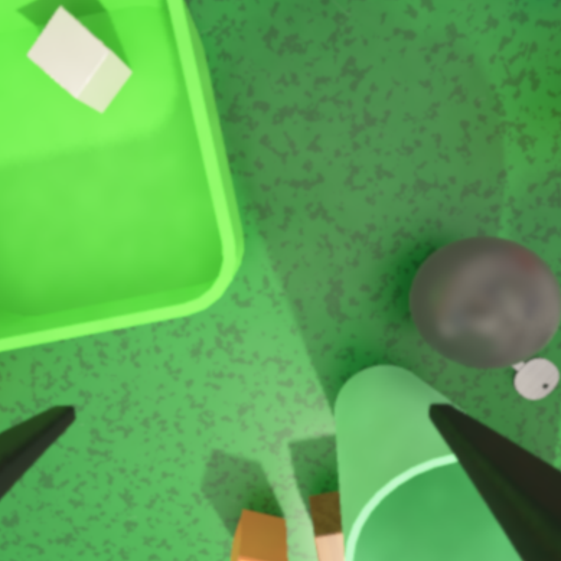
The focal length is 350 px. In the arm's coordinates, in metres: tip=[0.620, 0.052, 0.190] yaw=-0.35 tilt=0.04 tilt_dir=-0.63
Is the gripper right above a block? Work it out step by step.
Block: at (258, 555)
Spot straight below the gripper: (262, 305)
Offset right in the image: about -0.005 m
Offset up in the image: about -0.147 m
Image right, in the arm's axes = (cos(yaw), sin(yaw)) = (cos(-0.35), sin(-0.35)) = (0.939, -0.343)
Image up, in the arm's axes = (-sin(yaw), cos(yaw)) = (0.343, 0.939)
Move = offset right * image right + offset up * image up = -0.005 * (0.939, -0.343) + (-0.147) * (0.343, 0.939) = (-0.055, -0.136) m
Goal = tip + move = (0.620, 0.052) + (-0.055, -0.136) = (0.565, -0.084) m
Length of the move = sqrt((-0.055)^2 + (-0.136)^2) = 0.147 m
Lined up (within 0.02 m)? 0.147 >= 0.02, so no
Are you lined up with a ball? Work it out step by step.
Ball: at (486, 302)
Spot straight below the gripper: (262, 305)
Offset right in the image: about 0.097 m
Offset up in the image: about 0.017 m
Image right, in the arm's axes = (cos(yaw), sin(yaw)) = (cos(-0.35), sin(-0.35)) = (0.939, -0.343)
Image up, in the arm's axes = (-sin(yaw), cos(yaw)) = (0.343, 0.939)
Move = offset right * image right + offset up * image up = 0.097 * (0.939, -0.343) + 0.017 * (0.343, 0.939) = (0.097, -0.017) m
Goal = tip + move = (0.620, 0.052) + (0.097, -0.017) = (0.717, 0.035) m
Length of the move = sqrt(0.097^2 + (-0.017)^2) = 0.098 m
Lined up (within 0.02 m)? 0.098 >= 0.02, so no
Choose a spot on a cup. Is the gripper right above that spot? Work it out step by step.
Cup: at (423, 522)
Spot straight below the gripper: (262, 305)
Offset right in the image: about 0.083 m
Offset up in the image: about -0.105 m
Image right, in the arm's axes = (cos(yaw), sin(yaw)) = (cos(-0.35), sin(-0.35)) = (0.939, -0.343)
Image up, in the arm's axes = (-sin(yaw), cos(yaw)) = (0.343, 0.939)
Move = offset right * image right + offset up * image up = 0.083 * (0.939, -0.343) + (-0.105) * (0.343, 0.939) = (0.042, -0.127) m
Goal = tip + move = (0.620, 0.052) + (0.042, -0.127) = (0.662, -0.075) m
Length of the move = sqrt(0.042^2 + (-0.127)^2) = 0.134 m
Lined up (within 0.02 m)? 0.134 >= 0.02, so no
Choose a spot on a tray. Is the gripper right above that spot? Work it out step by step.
Tray: at (15, 155)
Spot straight below the gripper: (262, 305)
Offset right in the image: about -0.130 m
Offset up in the image: about 0.087 m
Image right, in the arm's axes = (cos(yaw), sin(yaw)) = (cos(-0.35), sin(-0.35)) = (0.939, -0.343)
Image up, in the arm's axes = (-sin(yaw), cos(yaw)) = (0.343, 0.939)
Move = offset right * image right + offset up * image up = -0.130 * (0.939, -0.343) + 0.087 * (0.343, 0.939) = (-0.092, 0.126) m
Goal = tip + move = (0.620, 0.052) + (-0.092, 0.126) = (0.528, 0.178) m
Length of the move = sqrt((-0.092)^2 + 0.126^2) = 0.156 m
Lined up (within 0.02 m)? 0.156 >= 0.02, so no
